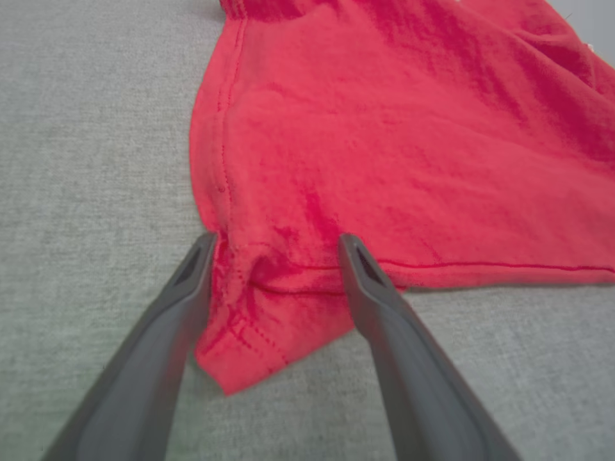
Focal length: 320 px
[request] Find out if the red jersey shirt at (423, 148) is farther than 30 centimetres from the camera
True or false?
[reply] false
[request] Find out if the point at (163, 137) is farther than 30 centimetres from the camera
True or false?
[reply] false
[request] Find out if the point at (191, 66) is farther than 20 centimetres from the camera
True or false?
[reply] false
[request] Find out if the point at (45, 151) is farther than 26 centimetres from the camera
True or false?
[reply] false
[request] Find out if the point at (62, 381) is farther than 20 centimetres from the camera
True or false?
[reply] false
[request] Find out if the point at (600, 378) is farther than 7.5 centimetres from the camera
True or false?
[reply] true
